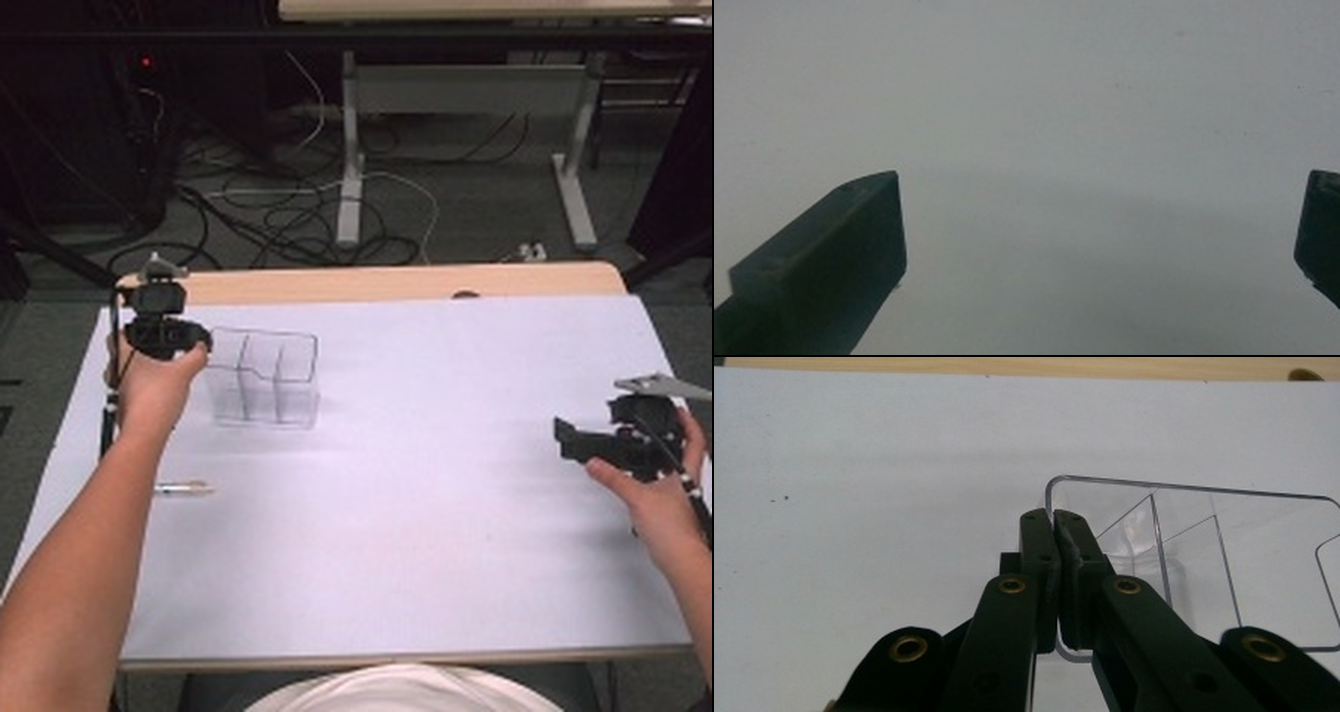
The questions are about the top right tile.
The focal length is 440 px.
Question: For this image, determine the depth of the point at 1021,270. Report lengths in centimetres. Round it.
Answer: Approximately 17cm.

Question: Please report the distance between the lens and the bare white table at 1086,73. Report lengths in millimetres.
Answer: Roughly 217mm.

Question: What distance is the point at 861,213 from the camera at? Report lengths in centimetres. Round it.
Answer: 8cm or so.

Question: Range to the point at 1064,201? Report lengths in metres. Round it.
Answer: I'd estimate 0.18m.

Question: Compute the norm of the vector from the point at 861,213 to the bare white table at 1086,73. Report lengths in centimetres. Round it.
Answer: ~16cm

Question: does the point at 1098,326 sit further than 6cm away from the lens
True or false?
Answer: True.

